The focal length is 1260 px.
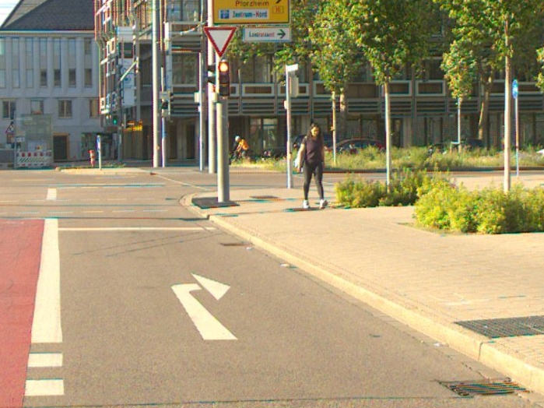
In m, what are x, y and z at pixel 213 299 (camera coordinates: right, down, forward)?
(-0.59, 0.91, 12.75)

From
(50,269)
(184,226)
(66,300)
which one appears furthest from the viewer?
(184,226)

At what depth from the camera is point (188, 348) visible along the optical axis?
382 inches

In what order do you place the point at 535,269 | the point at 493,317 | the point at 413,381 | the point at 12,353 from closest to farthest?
the point at 413,381, the point at 12,353, the point at 493,317, the point at 535,269

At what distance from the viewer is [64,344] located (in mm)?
9774

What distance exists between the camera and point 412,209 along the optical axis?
24.2 m

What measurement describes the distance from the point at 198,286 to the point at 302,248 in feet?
12.5

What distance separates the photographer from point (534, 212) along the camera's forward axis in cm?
1872

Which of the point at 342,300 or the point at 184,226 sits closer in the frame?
the point at 342,300

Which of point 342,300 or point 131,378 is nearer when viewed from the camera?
point 131,378

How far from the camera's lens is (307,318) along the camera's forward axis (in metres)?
11.4

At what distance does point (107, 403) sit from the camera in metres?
7.52

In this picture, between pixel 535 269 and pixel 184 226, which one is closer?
pixel 535 269

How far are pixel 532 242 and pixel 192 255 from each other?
4629 millimetres

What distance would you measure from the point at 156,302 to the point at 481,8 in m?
9.83

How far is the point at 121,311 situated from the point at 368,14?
15.7 metres

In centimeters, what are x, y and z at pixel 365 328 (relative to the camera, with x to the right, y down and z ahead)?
(80, 101, 1079)

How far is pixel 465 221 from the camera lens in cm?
1891

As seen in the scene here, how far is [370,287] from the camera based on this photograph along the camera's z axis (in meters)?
12.8

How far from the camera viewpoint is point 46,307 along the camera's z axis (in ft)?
39.3

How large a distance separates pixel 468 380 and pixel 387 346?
4.38ft

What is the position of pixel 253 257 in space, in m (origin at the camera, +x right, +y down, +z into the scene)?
(-0.26, 0.69, 17.31)

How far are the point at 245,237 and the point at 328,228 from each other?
1.37 metres
